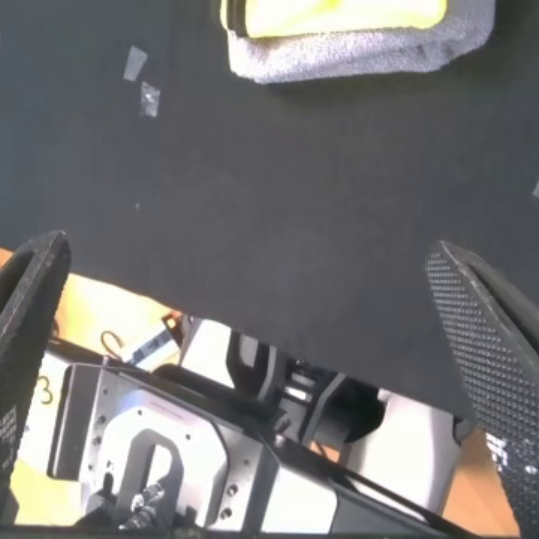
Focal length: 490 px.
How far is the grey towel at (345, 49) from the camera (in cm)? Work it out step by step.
True span: about 16.1 cm
Edges: (230, 67), (491, 28)
Span in pixels = sqrt((491 - 230)^2 + (67 - 28)^2) = 264 px
Depth = focal length * true span / span in pixels = 490 * 16.1 / 264 = 29.9 cm
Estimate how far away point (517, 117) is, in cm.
30.4
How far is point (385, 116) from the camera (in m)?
0.34
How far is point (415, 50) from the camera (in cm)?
29.9
